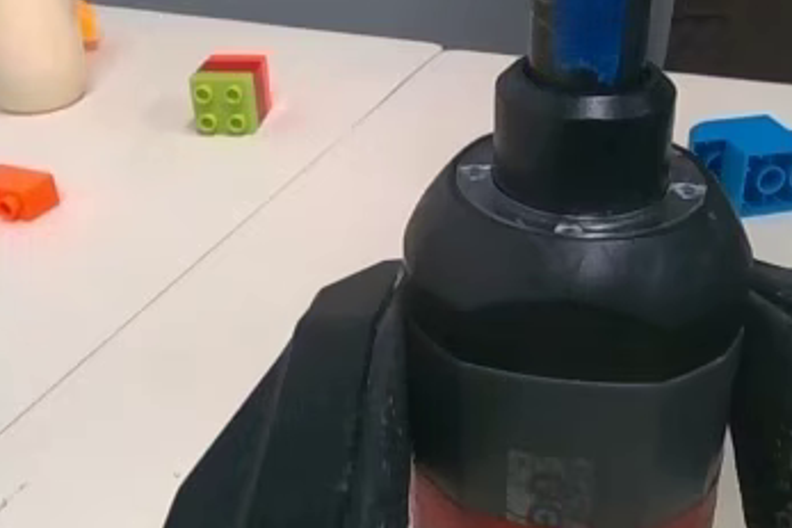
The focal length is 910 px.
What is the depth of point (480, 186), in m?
0.086
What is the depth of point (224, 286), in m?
0.353
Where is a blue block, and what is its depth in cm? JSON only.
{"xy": [774, 168], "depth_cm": 38.9}
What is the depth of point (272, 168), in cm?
45.0
